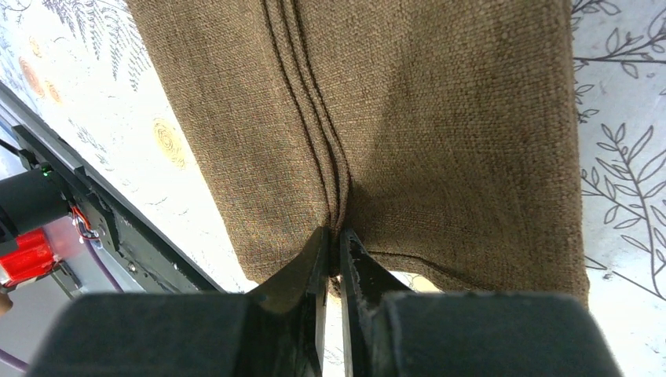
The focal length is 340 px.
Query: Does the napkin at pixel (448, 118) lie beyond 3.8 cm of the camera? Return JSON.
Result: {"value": true}
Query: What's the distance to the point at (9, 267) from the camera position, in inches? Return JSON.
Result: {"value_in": 27.5}
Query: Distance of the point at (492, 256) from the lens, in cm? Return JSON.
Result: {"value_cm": 10.9}
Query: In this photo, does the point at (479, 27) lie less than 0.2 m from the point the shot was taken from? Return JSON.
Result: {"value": true}
